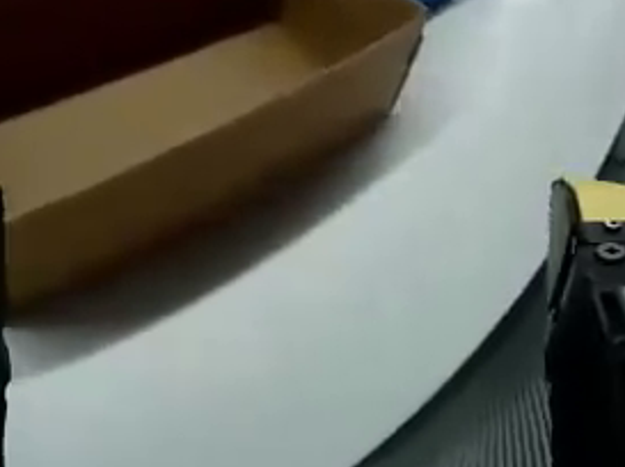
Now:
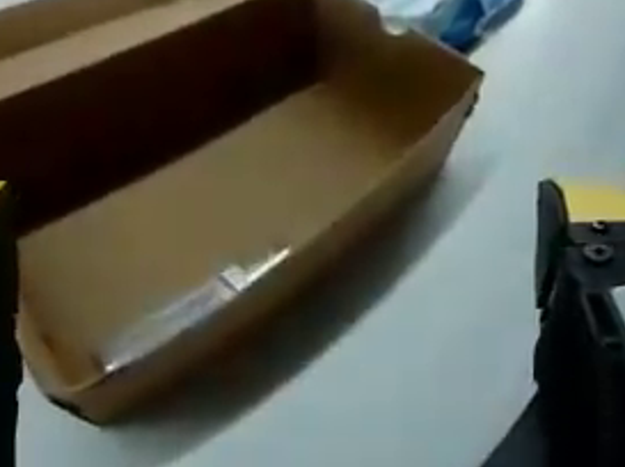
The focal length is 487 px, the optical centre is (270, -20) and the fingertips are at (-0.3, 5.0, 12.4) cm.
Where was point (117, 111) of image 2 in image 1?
[64, 20]
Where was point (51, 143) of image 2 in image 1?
[2, 46]
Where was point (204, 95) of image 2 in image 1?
[152, 17]
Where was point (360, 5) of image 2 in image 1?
out of view
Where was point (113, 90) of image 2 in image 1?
[62, 1]
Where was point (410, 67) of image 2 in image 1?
[357, 6]
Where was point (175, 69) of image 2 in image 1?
out of view
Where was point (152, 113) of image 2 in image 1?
[98, 28]
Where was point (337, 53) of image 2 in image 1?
out of view
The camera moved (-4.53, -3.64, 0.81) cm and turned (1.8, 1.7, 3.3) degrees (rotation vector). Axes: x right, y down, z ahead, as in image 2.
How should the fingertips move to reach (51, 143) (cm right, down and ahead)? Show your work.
In image 1: (2, 46)
Lens distortion: too large to triangulate
Depth: about 24.9 cm
Right of the camera: about -12.6 cm
Down from the camera: about 9.4 cm
From the fingertips = (right, down, depth) - fingertips = (-12.6, 9.4, 24.9) - (-0.3, 5.0, 12.4) = (-12.3, 4.4, 12.5) cm
Would closing now pinch that exact spot? no
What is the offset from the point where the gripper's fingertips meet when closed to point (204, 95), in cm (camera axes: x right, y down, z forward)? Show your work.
In image 1: (152, 17)
Lens distortion: small
Corrected for the turn = (152, 17) rotated by (-1.8, -1.7, -3.3) degrees = (139, 40)
Parallax in x = 139 - 204 = -65 px
Pixels from centre = 139 - 270 = -131 px
Depth = (focal length * move right - pixels from centre * move ahead) / parallax = (487 * (-4.53) - (-131) * 0.81) / (-65) = (-2206.11 - (-106.11)) / (-65) = -2100 / (-65) = 32.3 cm
Right of the camera: about -4.5 cm
Down from the camera: about 7.8 cm
From the fingertips = (right, down, depth) - fingertips = (-4.5, 7.8, 32.3) - (-0.3, 5.0, 12.4) = (-4.2, 2.8, 19.9) cm
Would closing now pinch that exact spot? no
